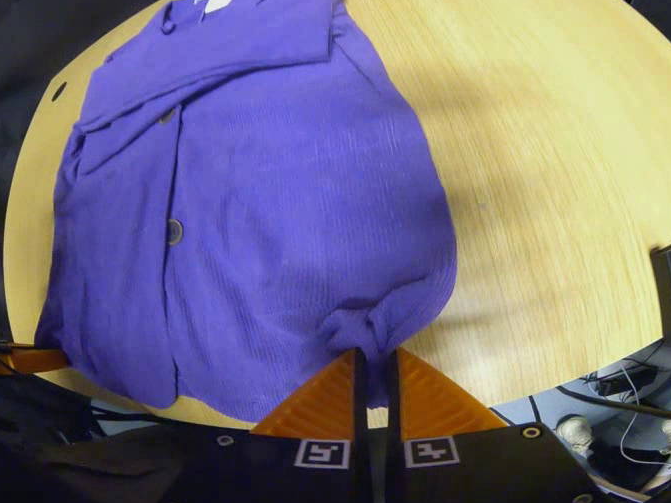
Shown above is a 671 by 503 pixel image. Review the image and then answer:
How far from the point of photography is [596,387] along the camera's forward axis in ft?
2.601

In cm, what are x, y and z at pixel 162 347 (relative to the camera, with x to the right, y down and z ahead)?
(-13.4, 8.7, 21.3)

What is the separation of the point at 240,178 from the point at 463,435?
216 millimetres

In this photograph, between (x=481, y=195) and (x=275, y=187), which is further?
(x=275, y=187)

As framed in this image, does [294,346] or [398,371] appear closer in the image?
[398,371]

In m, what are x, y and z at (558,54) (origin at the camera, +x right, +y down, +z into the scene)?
(0.195, -0.194, 0.179)

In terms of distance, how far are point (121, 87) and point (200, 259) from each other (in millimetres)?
300

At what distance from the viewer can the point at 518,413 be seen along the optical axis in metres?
0.895

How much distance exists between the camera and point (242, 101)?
230 mm

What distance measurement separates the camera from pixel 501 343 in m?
0.175

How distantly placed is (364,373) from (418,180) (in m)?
0.135

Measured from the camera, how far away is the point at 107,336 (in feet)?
0.744

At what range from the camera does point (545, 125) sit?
180 mm

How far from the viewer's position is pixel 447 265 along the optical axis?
184mm

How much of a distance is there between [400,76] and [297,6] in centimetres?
16.9

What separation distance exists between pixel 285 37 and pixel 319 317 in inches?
10.62

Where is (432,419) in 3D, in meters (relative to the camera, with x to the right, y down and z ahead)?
(0.029, 0.061, 0.086)

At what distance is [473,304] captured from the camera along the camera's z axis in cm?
18.2

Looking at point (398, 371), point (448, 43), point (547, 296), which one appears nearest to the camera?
point (398, 371)

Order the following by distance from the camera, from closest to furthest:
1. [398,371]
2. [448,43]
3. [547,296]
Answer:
1. [398,371]
2. [547,296]
3. [448,43]

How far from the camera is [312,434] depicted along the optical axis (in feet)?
0.271

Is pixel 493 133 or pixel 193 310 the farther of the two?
pixel 193 310

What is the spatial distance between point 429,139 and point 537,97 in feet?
0.335
